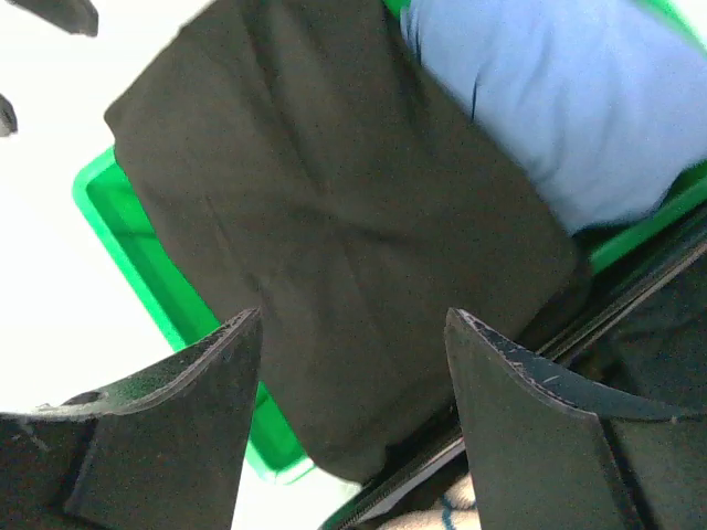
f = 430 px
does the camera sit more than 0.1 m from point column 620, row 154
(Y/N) Y
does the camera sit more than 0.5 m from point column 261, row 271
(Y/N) N
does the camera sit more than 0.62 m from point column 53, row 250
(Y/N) N
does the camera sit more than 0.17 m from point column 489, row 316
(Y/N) Y
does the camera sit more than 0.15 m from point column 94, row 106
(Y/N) Y
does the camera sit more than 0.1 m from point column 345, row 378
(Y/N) Y
